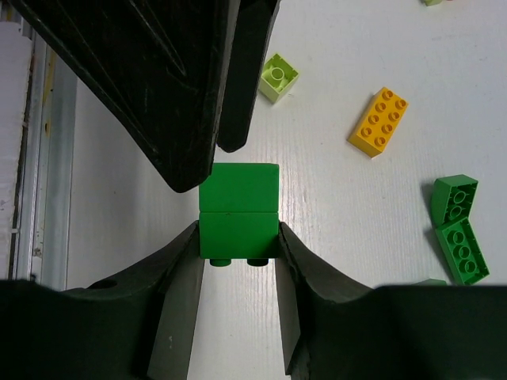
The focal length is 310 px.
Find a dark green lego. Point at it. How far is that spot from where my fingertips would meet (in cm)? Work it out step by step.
Where the fingertips would meet: pixel (240, 229), depth ~ 14.9 cm
Dark green lego: pixel (238, 197), depth ~ 12.3 cm
Ahead = object depth - fingertip depth = 12.3 - 14.9 = -2.6 cm
Right of the fingertips ~ 0.0 cm
Down from the fingertips ~ -1.5 cm
Straight-line distance = sqrt(ahead**2 + right**2 + down**2) = sqrt((-2.6)**2 + 0.0**2 + (-1.5)**2) = 3.0 cm
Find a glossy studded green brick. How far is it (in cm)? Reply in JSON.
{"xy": [456, 237], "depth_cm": 30.3}
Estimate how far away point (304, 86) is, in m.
0.319
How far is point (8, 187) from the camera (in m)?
0.254
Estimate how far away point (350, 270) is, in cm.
29.3
